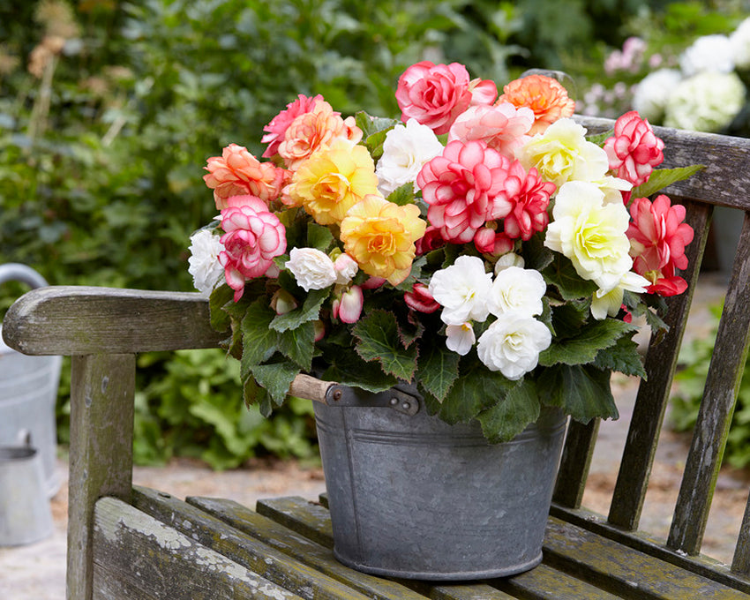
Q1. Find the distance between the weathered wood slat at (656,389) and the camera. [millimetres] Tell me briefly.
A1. The weathered wood slat at (656,389) has a depth from the camera of 1829 millimetres.

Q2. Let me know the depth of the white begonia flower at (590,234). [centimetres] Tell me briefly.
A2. Along the camera's viewing axis, the white begonia flower at (590,234) is 151.9 centimetres out.

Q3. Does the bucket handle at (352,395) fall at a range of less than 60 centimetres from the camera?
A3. no

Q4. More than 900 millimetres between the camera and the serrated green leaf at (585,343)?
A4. yes

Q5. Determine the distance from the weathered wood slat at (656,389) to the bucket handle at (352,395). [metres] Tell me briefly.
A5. The weathered wood slat at (656,389) and the bucket handle at (352,395) are 0.453 metres apart.

